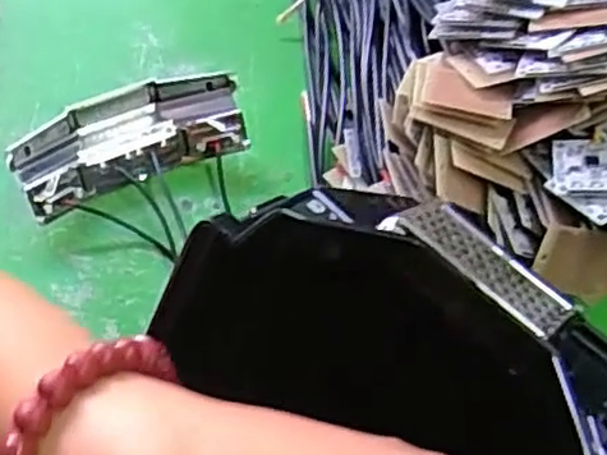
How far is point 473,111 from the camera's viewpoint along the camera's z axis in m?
0.312

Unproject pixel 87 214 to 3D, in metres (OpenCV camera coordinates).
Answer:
(-0.088, -0.006, 0.322)

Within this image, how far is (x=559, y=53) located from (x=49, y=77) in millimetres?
216

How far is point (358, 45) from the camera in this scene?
1.244ft

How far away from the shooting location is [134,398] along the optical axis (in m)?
0.170

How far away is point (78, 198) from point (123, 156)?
0.088ft

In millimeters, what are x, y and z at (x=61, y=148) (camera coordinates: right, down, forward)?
(-101, -33, 329)

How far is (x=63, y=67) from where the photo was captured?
372mm

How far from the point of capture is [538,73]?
1.007ft

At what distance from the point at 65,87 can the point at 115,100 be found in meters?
0.044

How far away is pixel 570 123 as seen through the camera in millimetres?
308

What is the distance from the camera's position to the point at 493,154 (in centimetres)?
30.9

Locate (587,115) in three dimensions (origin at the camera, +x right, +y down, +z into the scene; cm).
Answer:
(9.9, -3.9, 30.8)

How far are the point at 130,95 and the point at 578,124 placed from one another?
0.175 meters

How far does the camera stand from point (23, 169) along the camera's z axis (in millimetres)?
315

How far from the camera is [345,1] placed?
15.74 inches
